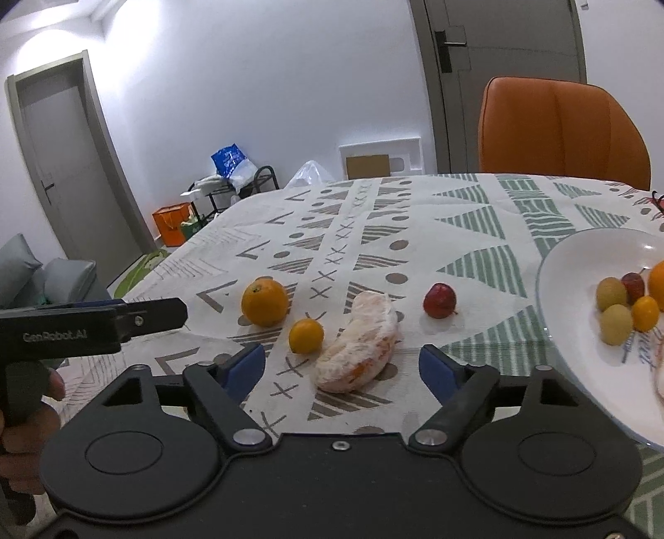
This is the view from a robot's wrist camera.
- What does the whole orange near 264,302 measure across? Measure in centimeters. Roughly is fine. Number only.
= 4
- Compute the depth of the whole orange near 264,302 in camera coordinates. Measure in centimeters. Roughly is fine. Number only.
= 24
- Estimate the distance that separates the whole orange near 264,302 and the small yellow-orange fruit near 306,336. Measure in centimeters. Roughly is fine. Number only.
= 5
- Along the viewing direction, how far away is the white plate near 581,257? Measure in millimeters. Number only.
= 187
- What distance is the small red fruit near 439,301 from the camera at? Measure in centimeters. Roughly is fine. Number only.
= 21
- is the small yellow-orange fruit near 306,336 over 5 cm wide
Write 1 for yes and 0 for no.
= 0
